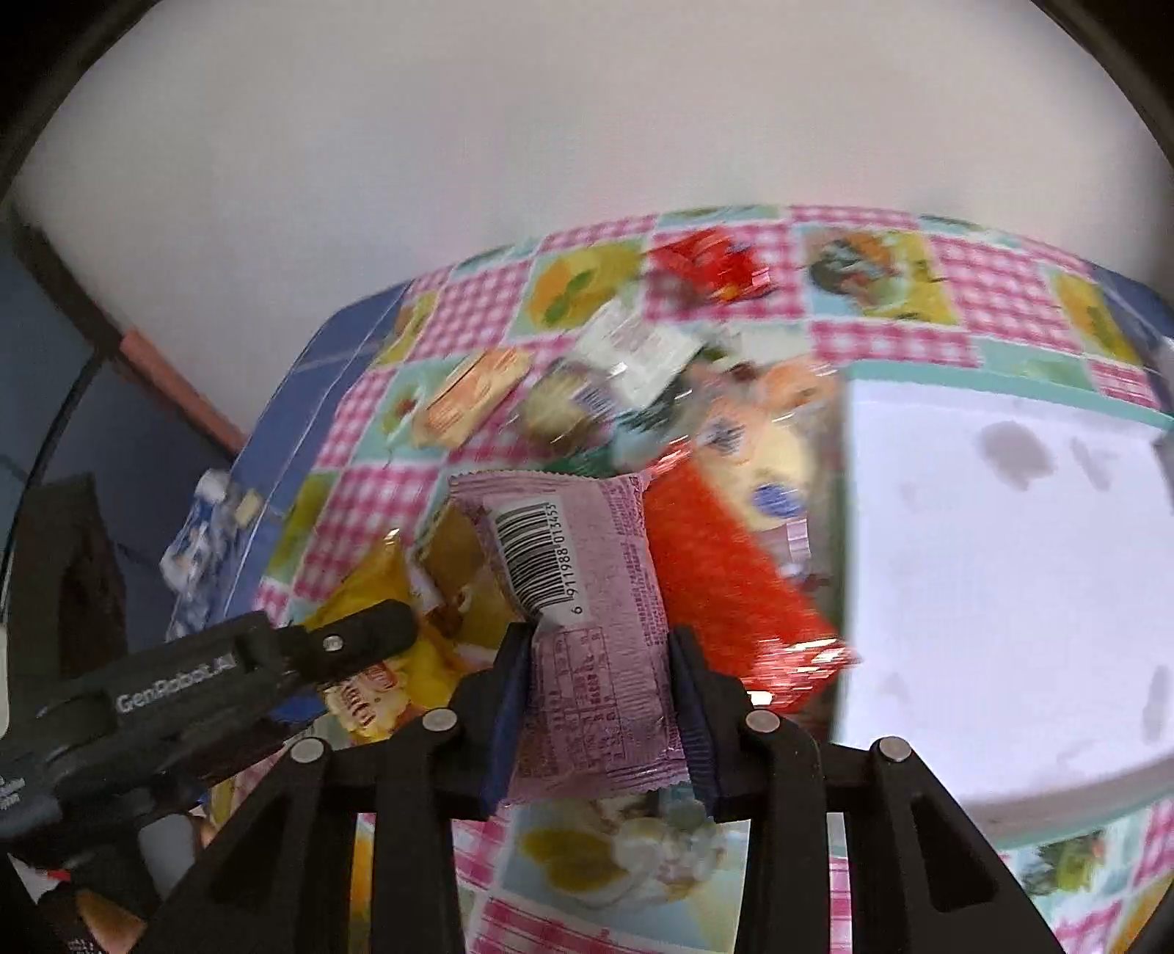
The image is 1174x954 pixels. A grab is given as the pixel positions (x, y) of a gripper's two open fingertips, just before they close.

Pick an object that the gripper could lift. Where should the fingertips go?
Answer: [[406, 435], [488, 441]]

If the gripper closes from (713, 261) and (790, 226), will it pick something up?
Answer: No

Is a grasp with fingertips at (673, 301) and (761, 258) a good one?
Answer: Yes

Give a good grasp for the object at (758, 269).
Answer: [[655, 290], [771, 261]]

